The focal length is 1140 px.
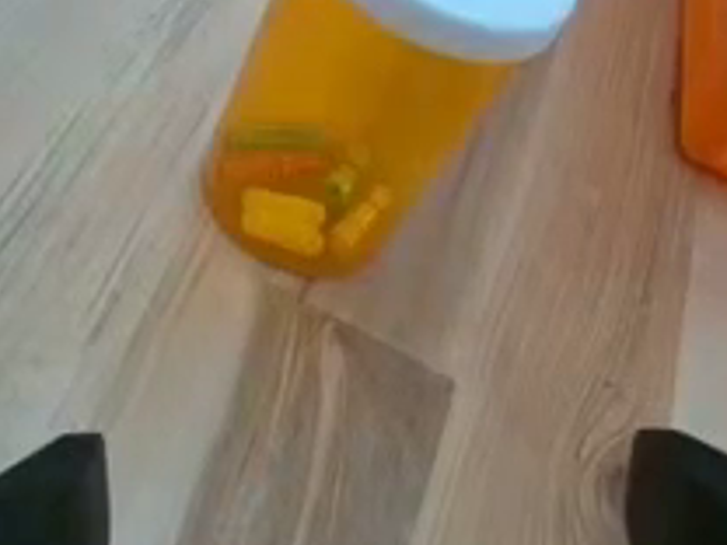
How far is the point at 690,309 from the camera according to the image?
0.252 m

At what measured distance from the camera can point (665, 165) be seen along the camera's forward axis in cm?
28.2

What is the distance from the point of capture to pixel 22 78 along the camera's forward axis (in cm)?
21.3

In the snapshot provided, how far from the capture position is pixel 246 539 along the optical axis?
0.175 metres

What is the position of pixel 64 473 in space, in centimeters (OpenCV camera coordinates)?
(-2.5, 1.7, 9.3)

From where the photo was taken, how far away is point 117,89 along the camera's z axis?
22.2 cm

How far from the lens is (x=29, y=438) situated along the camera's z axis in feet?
0.557

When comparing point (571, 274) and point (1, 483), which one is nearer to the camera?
point (1, 483)

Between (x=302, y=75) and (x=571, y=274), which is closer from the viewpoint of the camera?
(x=302, y=75)

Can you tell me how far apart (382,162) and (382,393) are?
42 mm

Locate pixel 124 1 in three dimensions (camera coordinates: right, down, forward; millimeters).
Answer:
(-51, -58, 238)

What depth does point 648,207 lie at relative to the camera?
10.58 inches

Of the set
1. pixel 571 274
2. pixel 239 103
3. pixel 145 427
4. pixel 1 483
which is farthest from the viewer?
pixel 571 274

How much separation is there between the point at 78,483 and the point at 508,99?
0.650ft

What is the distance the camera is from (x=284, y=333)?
0.663 ft

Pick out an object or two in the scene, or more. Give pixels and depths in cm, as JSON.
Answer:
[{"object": "bottle", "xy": [379, 57], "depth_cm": 17.1}]

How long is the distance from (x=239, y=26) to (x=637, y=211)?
0.100m
